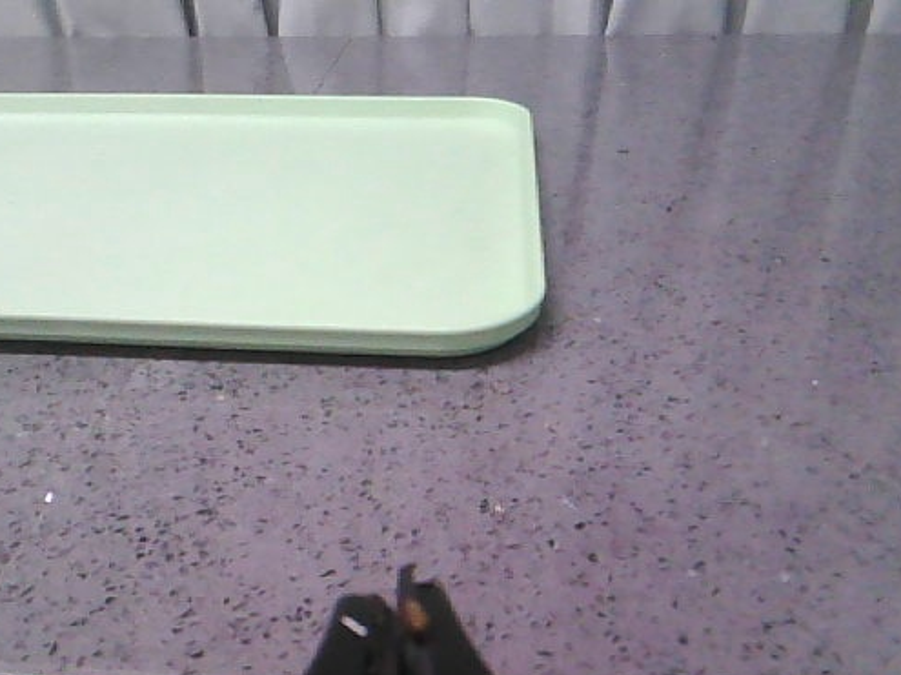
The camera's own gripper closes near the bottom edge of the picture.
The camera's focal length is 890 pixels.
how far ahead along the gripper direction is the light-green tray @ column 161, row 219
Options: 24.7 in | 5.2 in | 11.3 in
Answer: 11.3 in
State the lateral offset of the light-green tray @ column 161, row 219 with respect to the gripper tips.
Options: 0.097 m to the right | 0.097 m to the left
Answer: 0.097 m to the left
